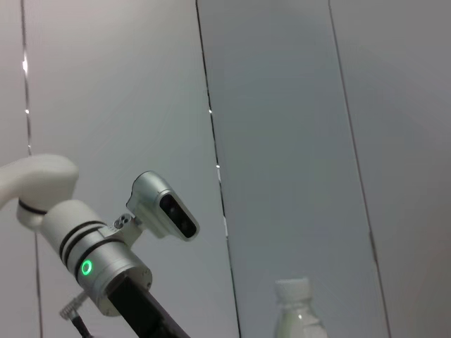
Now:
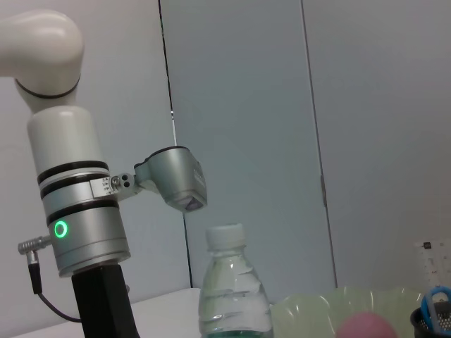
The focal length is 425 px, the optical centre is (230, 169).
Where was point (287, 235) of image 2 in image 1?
[337, 291]
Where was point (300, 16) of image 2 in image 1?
[340, 86]
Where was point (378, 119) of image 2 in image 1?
[422, 177]
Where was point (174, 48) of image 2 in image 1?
[221, 116]
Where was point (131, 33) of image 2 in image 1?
[182, 104]
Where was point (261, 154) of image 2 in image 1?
[307, 211]
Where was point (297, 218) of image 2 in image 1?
[347, 274]
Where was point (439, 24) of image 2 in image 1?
out of view
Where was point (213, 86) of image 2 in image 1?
[259, 149]
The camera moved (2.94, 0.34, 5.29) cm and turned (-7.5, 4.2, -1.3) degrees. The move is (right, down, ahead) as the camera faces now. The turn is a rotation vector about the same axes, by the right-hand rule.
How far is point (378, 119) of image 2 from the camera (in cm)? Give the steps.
Same point in image 1: (422, 177)
Lens distortion: small
Without the rotation = (422, 177) rotated by (7.5, -4.2, 1.3) degrees = (387, 126)
Disparity in x = 387 - 378 = 9 px, too small to triangulate
Estimated depth ≈ 55.0 cm
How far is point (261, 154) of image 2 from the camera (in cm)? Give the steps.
Same point in image 1: (307, 211)
Lens distortion: small
Without the rotation = (307, 211) rotated by (7.5, -4.2, 1.3) degrees = (275, 156)
Disparity in x = 275 - 261 = 14 px
Pixels from centre = 275 - 230 = 45 px
Depth = (focal length * move right - pixels from centre * move ahead) / disparity = (425 * 2.94 - 45 * 5.29) / 14 = (1249.5 - 238.05) / 14 = 1011.45 / 14 = 72.2 cm
